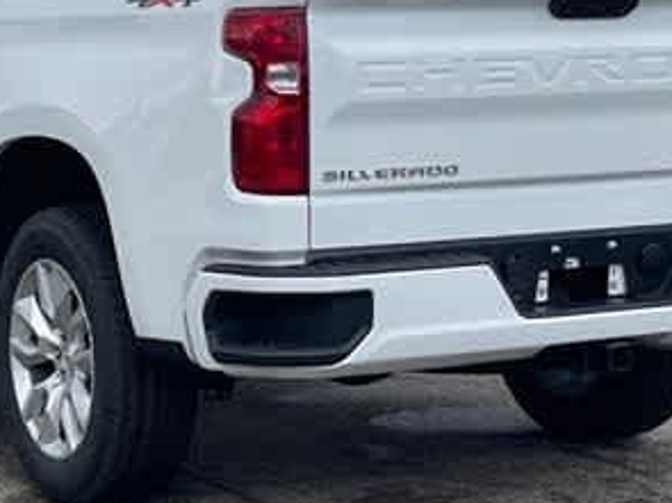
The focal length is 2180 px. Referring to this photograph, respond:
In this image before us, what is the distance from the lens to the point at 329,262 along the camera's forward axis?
538 centimetres

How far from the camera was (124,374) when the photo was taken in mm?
5848

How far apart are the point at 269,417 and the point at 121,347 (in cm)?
178

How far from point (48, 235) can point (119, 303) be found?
371mm

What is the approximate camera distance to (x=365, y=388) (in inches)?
317

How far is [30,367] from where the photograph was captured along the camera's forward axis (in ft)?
20.8

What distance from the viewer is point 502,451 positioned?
707cm

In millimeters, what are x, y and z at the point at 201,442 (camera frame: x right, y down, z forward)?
(-440, 626, 7153)

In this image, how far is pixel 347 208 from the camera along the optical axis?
538 cm

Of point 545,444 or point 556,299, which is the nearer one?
point 556,299

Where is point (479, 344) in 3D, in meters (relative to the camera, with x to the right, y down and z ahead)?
(0.36, 0.24, 5.55)

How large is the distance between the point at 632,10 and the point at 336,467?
182 centimetres

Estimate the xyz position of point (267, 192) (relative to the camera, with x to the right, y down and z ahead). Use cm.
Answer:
(-17, -14, 532)

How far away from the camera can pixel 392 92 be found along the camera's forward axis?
5.39 metres

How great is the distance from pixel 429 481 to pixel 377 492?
0.73 feet

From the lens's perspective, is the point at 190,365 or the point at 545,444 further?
the point at 545,444

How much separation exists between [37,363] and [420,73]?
5.23 feet

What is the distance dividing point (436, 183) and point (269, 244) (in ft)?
1.57

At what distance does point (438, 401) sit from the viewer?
25.7 ft

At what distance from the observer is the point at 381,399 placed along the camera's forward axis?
310 inches
